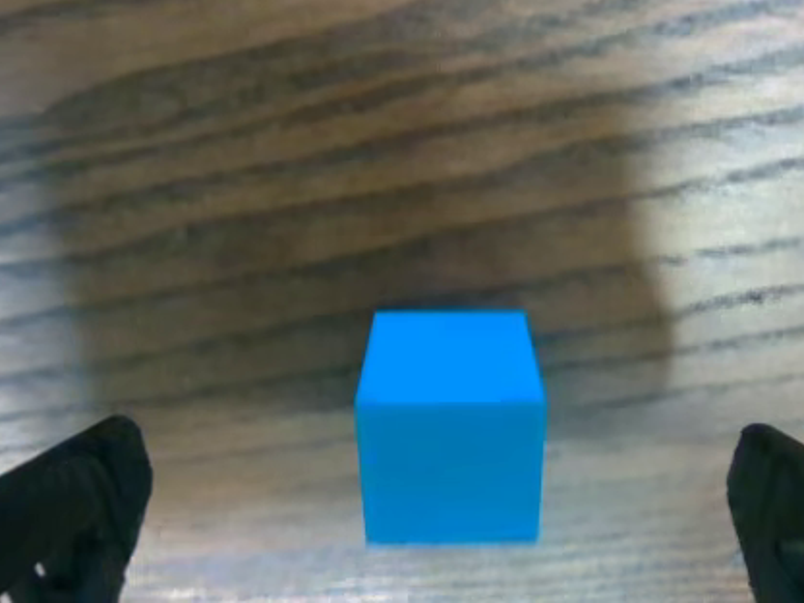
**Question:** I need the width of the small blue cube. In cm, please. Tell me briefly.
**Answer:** The estimated width of the small blue cube is 2.5cm.

